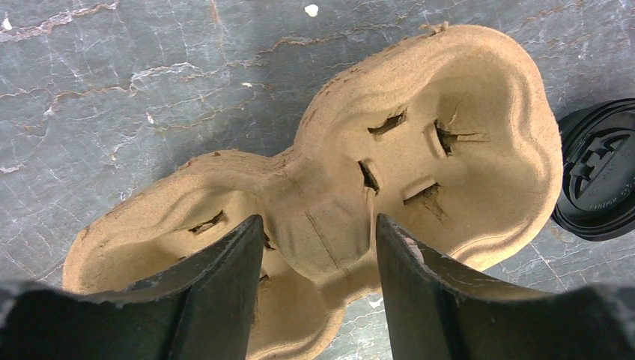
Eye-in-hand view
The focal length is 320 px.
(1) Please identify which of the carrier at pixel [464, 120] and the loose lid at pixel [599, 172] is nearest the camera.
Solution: carrier
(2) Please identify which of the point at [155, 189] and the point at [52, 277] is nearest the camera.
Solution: point at [155, 189]
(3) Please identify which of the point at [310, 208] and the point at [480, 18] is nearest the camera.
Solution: point at [310, 208]
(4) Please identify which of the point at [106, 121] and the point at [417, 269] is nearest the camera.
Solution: point at [417, 269]
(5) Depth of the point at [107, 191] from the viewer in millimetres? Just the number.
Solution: 196
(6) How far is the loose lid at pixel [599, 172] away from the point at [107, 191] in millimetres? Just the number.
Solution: 313
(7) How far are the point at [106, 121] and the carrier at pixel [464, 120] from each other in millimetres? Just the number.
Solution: 195
